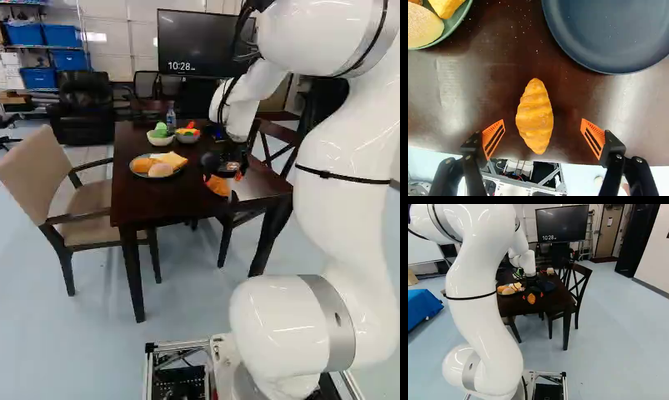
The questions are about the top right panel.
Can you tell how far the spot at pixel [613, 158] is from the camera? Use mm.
about 102 millimetres
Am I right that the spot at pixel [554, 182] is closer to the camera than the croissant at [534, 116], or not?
no
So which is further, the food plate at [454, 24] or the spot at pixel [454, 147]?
the spot at pixel [454, 147]
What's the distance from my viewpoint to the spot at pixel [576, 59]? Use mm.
about 160 millimetres
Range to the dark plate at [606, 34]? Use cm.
about 16 centimetres
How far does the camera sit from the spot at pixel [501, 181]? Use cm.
about 50 centimetres
